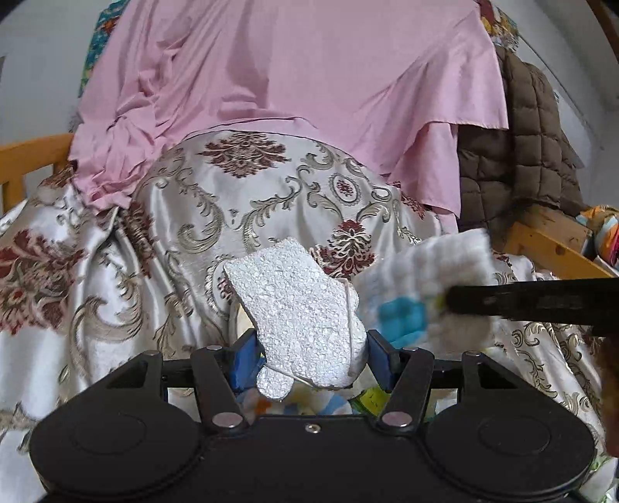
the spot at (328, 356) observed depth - 13.4 cm.
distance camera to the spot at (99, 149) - 41.3 cm.
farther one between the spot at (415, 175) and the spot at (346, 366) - The spot at (415, 175).
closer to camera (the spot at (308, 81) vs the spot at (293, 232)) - The spot at (293, 232).
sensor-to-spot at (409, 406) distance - 6.6 cm.
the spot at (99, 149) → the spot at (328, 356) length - 57.4 cm.
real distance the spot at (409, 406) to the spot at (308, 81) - 87.9 cm.
